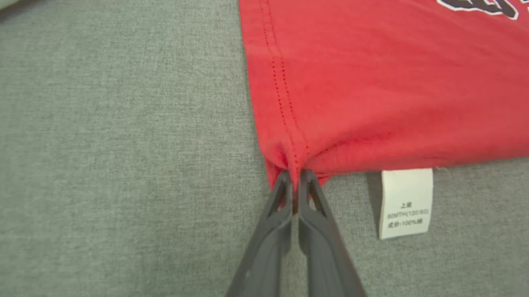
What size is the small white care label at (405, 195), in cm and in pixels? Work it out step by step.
Actual size ≈ 3.0 cm
Edge pixels: (404, 235), (407, 170)
Size in the image = √((407 - 404)² + (235 - 170)²) = 65 px
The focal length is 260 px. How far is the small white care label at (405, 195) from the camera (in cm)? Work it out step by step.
Distance from the camera = focal length · actual size / size in the image = 260 · 3.0 / 65 = 12.0 cm
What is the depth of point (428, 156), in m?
0.127
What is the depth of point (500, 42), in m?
0.176
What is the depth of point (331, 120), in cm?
12.4
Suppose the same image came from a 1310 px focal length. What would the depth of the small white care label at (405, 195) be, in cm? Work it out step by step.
Distance from the camera = focal length · actual size / size in the image = 1310 · 3.0 / 65 = 60.5 cm
